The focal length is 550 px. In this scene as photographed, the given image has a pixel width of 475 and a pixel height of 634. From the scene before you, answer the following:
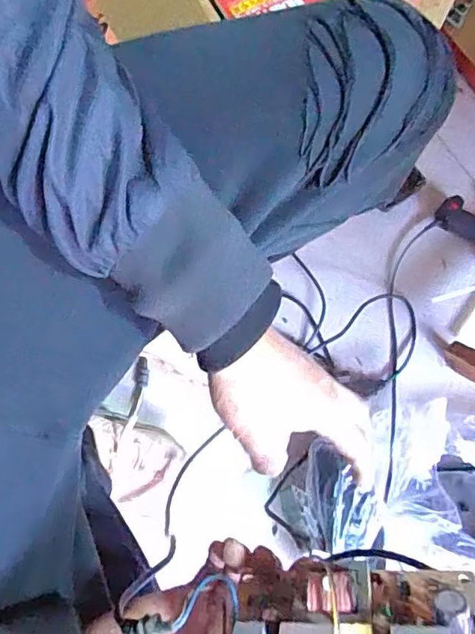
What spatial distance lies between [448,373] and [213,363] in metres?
0.549

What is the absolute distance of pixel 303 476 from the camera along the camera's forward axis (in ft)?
2.179

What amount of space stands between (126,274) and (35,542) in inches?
7.54

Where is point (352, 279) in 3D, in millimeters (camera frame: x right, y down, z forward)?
(172, -56, 814)

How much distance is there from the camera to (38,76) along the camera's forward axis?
0.260 metres

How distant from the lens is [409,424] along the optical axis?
29.28 inches

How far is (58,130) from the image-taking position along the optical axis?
10.62 inches

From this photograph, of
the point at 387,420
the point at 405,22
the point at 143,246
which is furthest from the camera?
the point at 387,420

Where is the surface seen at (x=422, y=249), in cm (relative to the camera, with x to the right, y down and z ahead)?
(27.7, -10.2, 81.4)

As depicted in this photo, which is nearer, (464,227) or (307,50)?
(307,50)

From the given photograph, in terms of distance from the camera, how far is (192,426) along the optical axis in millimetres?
781

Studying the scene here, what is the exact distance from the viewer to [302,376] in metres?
0.356

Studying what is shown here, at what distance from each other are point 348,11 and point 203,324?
0.706 ft

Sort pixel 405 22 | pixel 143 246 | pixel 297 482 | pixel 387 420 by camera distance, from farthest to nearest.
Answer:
pixel 387 420, pixel 297 482, pixel 405 22, pixel 143 246

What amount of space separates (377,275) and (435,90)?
1.612 feet

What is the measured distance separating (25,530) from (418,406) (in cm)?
54.4

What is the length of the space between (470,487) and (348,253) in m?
0.363

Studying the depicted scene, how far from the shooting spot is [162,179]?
0.300 metres

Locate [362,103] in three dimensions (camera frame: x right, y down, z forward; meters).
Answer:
(0.077, -0.132, 0.332)

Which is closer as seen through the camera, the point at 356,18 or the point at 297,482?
the point at 356,18

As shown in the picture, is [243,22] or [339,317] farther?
[339,317]

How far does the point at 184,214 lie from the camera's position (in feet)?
1.000

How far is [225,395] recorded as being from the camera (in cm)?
33.8
